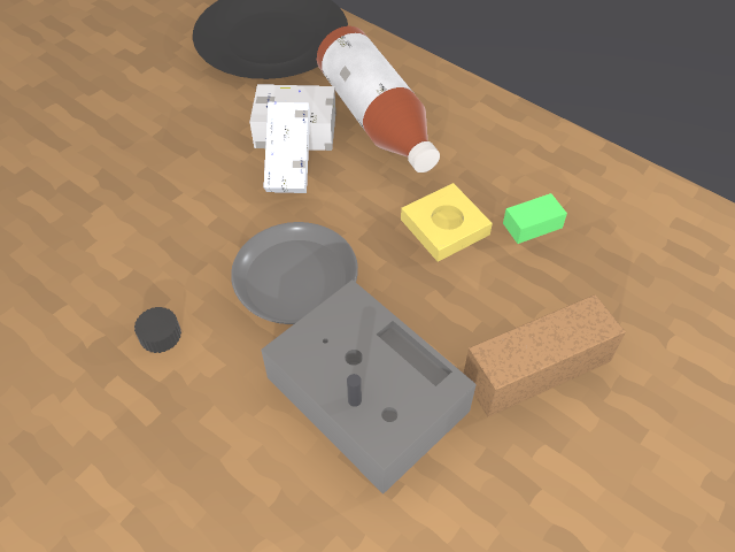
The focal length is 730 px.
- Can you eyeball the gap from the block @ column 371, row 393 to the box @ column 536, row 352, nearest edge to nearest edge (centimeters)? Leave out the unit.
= 1.1
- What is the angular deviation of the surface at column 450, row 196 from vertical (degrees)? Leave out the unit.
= 90
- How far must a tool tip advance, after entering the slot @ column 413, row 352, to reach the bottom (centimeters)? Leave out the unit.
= 0.9
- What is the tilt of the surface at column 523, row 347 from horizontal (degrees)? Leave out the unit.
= 0
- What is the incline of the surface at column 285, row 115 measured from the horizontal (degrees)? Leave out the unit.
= 31
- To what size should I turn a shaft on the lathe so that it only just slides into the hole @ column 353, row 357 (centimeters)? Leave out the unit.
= 1.5
